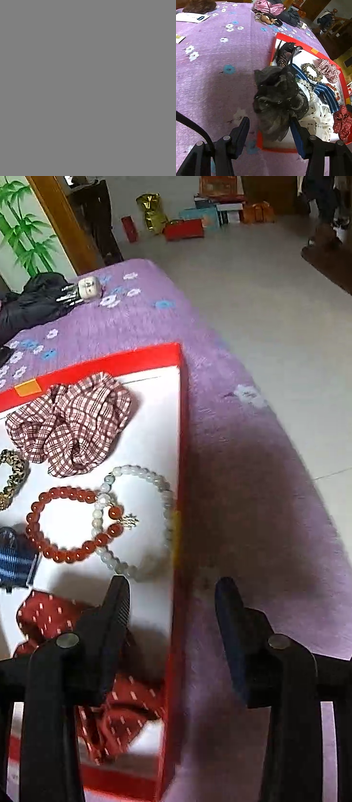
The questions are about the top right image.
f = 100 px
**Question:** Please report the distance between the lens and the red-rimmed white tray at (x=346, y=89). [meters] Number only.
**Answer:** 0.230

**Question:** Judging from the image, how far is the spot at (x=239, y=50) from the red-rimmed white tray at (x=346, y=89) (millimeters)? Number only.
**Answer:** 330

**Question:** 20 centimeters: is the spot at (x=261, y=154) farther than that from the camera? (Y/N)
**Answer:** N

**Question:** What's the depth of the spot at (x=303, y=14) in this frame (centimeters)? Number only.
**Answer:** 277.2

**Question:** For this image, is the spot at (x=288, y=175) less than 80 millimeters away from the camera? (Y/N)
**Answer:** N

